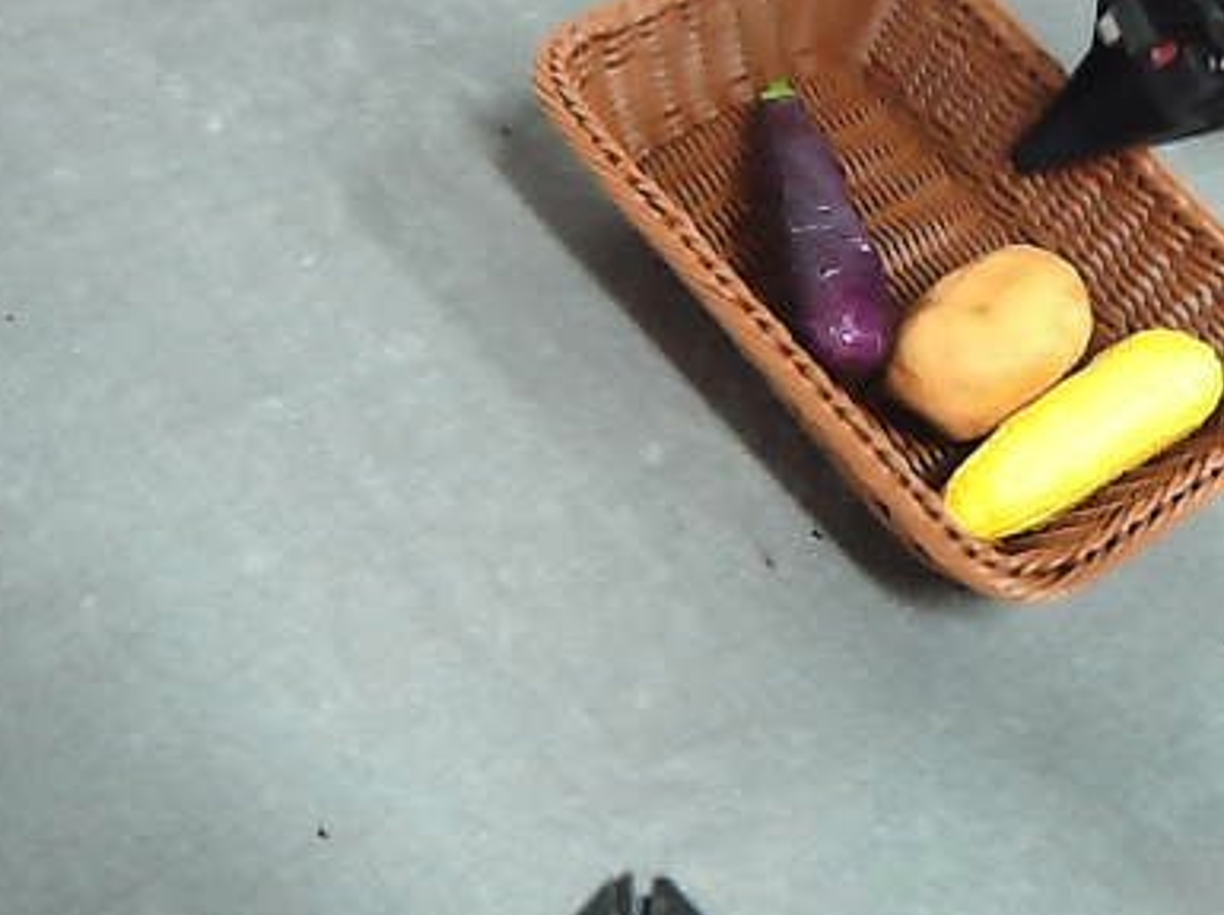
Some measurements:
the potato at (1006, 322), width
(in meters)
Approx. 0.057 m.

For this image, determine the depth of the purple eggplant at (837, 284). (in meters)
Approx. 0.545 m.

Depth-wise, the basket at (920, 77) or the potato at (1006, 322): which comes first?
The potato.

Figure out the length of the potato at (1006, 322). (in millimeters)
Approx. 81 mm.

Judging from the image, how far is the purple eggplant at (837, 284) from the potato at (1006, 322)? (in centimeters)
Approx. 6.5 cm.

